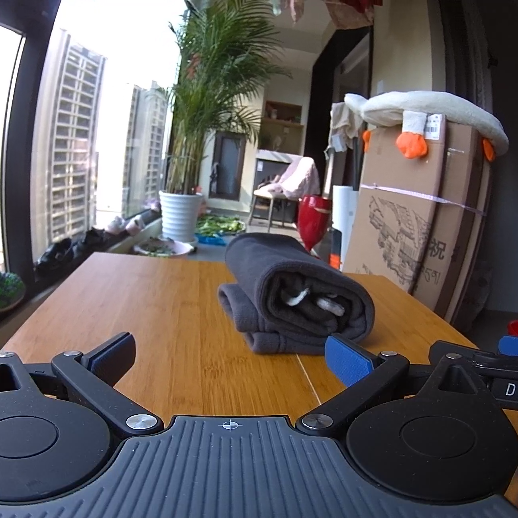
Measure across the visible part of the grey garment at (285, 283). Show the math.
Physical size ≈ 16.7 cm
Edges: (228, 244), (362, 338)
Apparent size = √((362 − 228)² + (338 − 244)²) = 164 px
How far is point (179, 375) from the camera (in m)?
0.217
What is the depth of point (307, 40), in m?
2.683
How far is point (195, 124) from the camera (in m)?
1.899
